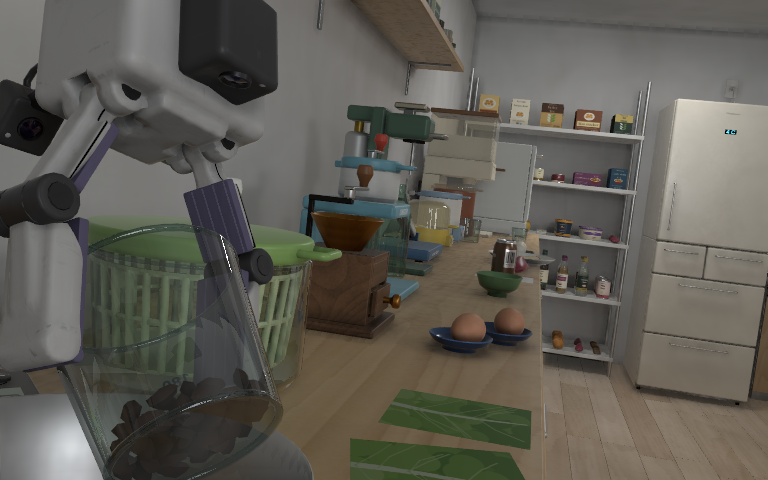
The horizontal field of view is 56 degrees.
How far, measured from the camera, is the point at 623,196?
4.71m

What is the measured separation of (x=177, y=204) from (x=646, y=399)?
3498 millimetres

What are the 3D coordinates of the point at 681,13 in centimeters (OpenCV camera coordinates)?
(175.6, -133.7, 422.9)

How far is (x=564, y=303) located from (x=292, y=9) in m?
3.72

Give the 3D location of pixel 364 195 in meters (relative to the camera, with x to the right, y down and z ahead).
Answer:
(-0.034, -0.079, 1.265)

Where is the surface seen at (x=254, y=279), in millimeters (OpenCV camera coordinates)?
(-51, 16, 284)

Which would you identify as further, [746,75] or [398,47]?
[746,75]

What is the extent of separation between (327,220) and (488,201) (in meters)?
2.54

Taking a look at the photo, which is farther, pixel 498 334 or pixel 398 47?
pixel 398 47

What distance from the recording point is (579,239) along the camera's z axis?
4394 millimetres

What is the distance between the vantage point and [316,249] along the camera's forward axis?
697 millimetres

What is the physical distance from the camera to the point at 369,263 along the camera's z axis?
0.94 metres

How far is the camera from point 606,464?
115.38 inches

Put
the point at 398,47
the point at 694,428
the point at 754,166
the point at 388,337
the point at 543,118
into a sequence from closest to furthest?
the point at 388,337 → the point at 398,47 → the point at 694,428 → the point at 754,166 → the point at 543,118

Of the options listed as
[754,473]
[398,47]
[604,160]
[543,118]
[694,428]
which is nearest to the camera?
[398,47]

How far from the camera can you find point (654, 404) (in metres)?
3.91

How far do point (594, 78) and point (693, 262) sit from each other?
4.655 feet

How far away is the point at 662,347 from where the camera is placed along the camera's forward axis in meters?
4.08

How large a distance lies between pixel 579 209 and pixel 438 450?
4409mm

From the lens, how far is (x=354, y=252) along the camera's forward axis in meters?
0.97

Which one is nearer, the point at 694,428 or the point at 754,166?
the point at 694,428

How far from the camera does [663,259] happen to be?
13.276 feet

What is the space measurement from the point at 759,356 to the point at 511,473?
4236mm
